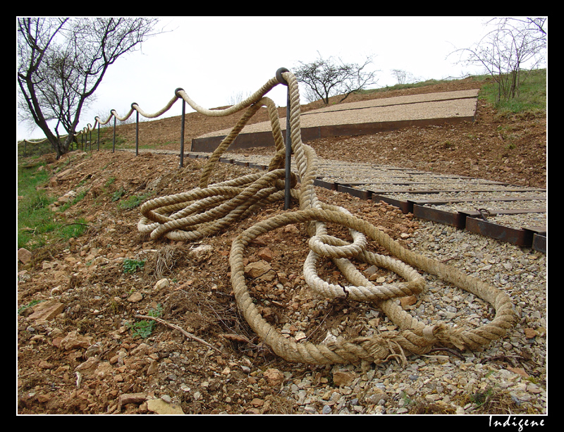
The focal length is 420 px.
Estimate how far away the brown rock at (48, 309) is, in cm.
235.2
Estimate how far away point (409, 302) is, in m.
2.074
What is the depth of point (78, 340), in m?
2.090
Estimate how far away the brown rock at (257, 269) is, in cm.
246.1
